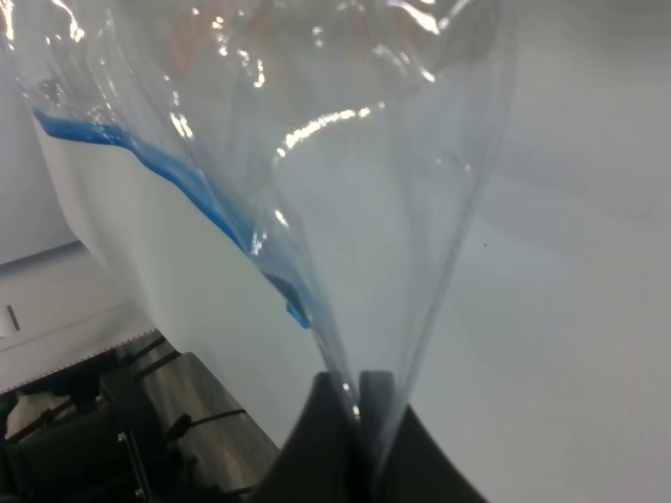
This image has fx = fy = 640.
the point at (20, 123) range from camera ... 82 cm
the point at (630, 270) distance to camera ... 15 cm
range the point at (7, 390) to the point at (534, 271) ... 154 cm
